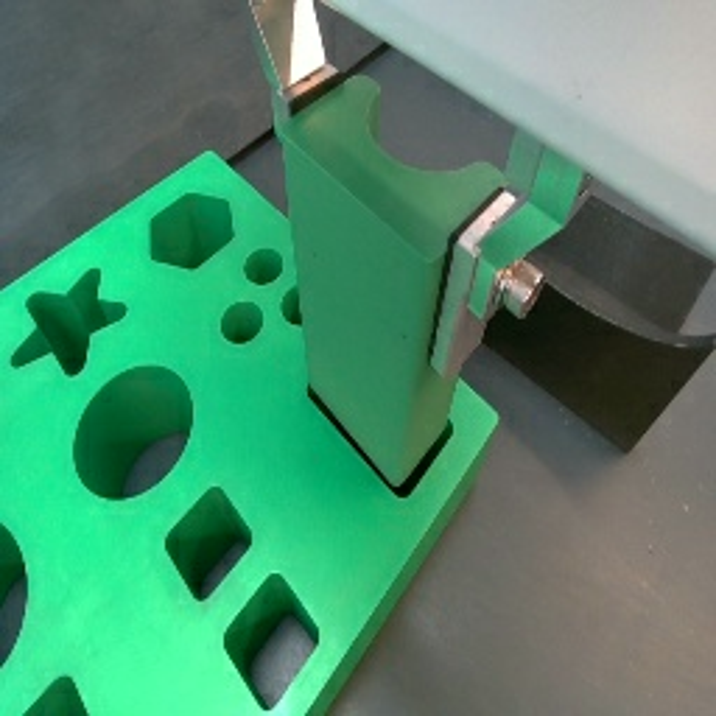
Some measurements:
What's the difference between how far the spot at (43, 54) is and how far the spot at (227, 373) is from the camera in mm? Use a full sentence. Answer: The front-to-back separation from the spot at (227, 373) back to the spot at (43, 54) is 76 mm.
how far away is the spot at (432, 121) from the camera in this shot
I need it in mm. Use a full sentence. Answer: Along the camera's viewing axis, the spot at (432, 121) is 399 mm out.
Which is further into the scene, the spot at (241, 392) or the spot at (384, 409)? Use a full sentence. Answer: Checking the spot at (241, 392) against the spot at (384, 409), the farther from the camera turns out to be the spot at (241, 392).
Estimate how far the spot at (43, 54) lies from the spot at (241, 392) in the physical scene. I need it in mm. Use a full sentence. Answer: The segment joining the spot at (241, 392) and the spot at (43, 54) has a length of 238 mm.
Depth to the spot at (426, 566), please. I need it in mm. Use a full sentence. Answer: From the viewpoint of this photo, the spot at (426, 566) is 219 mm away.
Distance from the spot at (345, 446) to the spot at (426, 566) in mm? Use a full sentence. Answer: The estimated distance from the spot at (345, 446) to the spot at (426, 566) is 68 mm.
